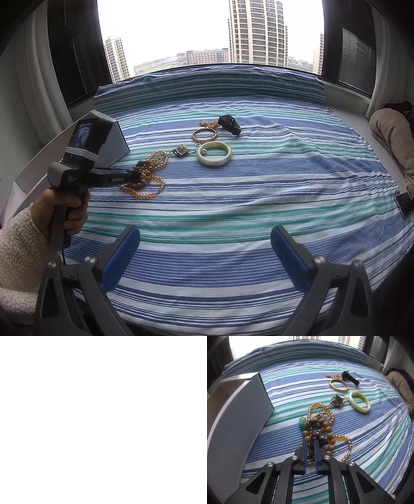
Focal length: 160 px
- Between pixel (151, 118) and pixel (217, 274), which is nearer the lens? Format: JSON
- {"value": "pixel (217, 274)"}
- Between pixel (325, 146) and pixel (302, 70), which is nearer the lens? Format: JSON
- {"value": "pixel (325, 146)"}
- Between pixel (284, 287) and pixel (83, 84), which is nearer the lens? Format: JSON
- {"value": "pixel (284, 287)"}
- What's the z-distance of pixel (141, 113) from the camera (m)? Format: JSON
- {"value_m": 0.592}
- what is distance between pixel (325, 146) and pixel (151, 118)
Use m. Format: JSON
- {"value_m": 0.590}
